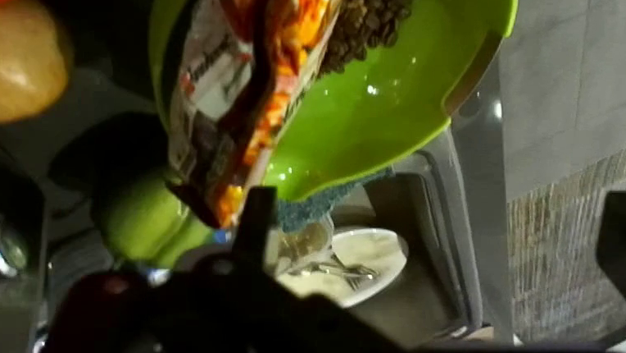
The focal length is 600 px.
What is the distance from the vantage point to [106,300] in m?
0.105

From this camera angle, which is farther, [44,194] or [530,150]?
[530,150]

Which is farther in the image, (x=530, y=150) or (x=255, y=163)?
(x=530, y=150)

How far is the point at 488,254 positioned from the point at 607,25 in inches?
60.18

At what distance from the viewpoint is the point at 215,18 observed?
0.724 feet

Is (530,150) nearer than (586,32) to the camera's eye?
No

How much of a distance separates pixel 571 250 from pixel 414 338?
8.703ft

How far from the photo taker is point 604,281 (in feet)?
12.727

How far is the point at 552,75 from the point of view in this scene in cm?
204.3

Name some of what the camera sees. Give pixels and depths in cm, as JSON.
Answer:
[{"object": "bowl", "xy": [408, 101], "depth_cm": 37.7}, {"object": "packet", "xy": [297, 39], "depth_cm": 21.1}]

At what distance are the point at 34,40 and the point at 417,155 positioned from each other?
0.335 metres

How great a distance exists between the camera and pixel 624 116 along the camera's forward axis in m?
2.384

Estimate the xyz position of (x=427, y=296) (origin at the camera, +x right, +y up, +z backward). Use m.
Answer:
(0.171, -0.179, -0.902)

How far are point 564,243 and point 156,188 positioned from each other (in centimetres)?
317.1

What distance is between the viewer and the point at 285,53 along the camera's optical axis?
208 millimetres

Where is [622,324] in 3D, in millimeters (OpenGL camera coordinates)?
(2498, -1194, -4837)

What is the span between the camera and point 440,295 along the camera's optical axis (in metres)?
0.888

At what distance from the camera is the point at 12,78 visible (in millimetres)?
275
